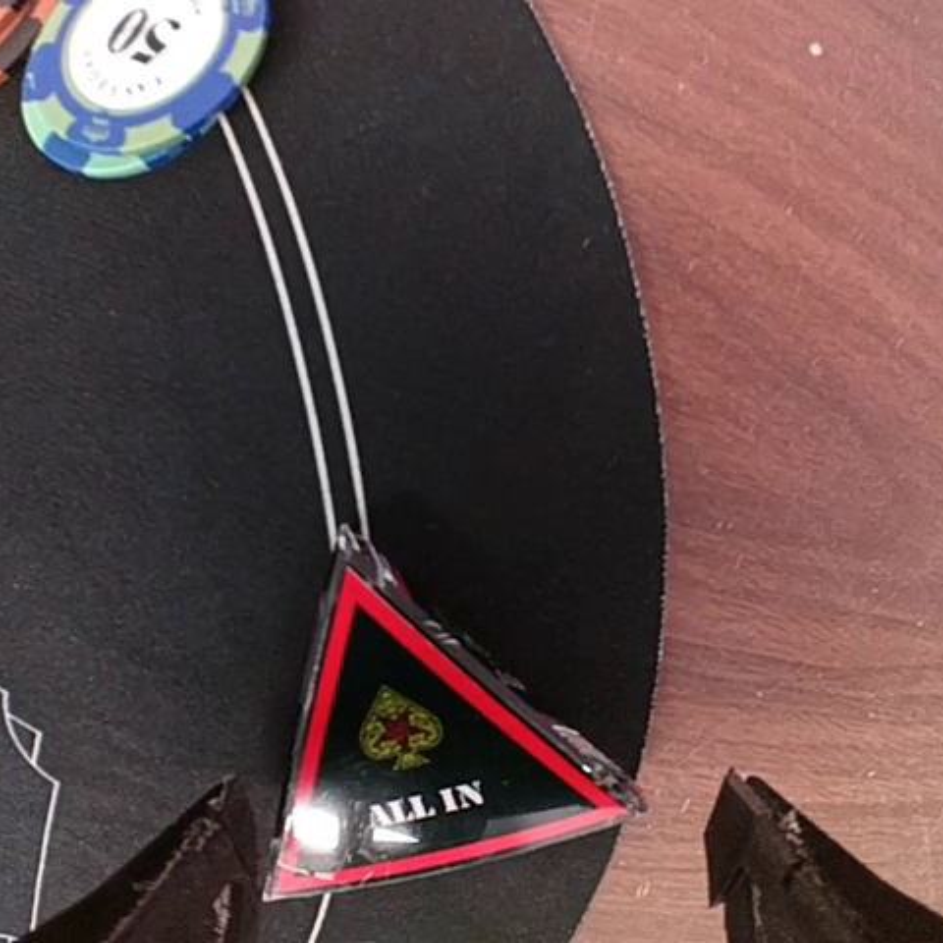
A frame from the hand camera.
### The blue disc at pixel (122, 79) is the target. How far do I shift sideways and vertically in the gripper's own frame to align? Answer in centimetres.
Aligning the claw with the blue disc at pixel (122, 79) in the tool frame takes 5.5 centimetres to the left and 10.8 centimetres up.

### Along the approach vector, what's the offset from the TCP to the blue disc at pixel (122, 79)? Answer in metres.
The blue disc at pixel (122, 79) is 0.033 metres ahead.

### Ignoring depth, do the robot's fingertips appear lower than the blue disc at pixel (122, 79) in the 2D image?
Yes.

